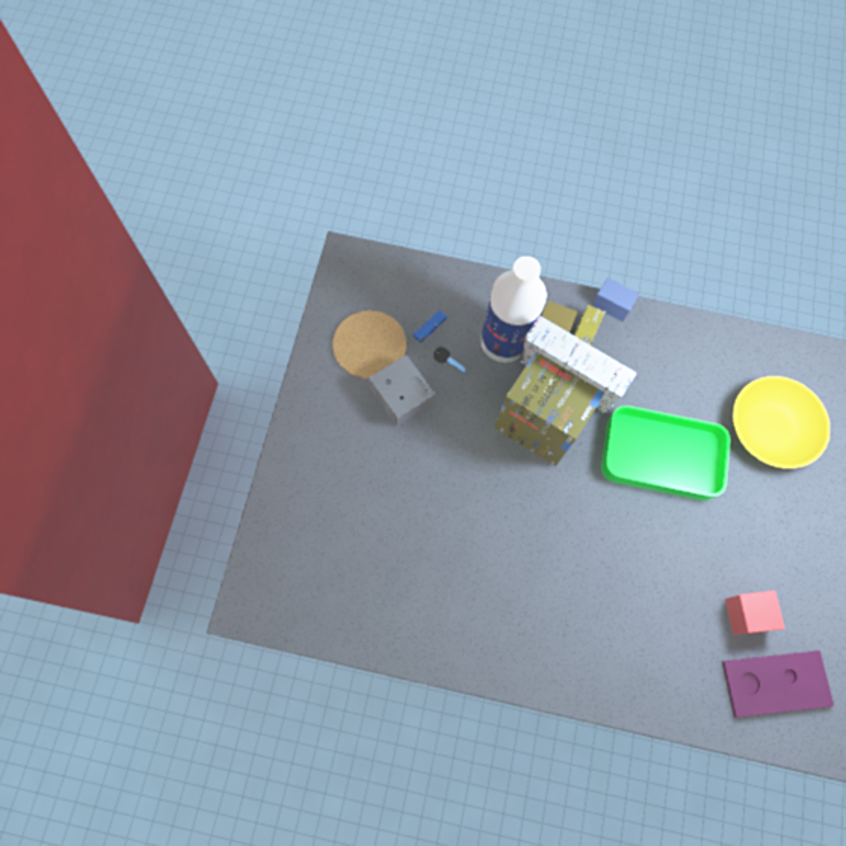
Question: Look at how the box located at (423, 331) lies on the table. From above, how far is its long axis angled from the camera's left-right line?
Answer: 46 degrees

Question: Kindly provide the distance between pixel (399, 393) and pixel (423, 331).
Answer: 4.2 inches

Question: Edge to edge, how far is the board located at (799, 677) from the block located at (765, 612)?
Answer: 1.1 inches

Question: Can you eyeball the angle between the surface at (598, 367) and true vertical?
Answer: 76 degrees

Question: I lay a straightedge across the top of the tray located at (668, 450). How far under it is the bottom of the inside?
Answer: 1.0 inches

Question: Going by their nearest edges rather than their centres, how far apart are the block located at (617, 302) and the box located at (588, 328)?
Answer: 0.7 inches

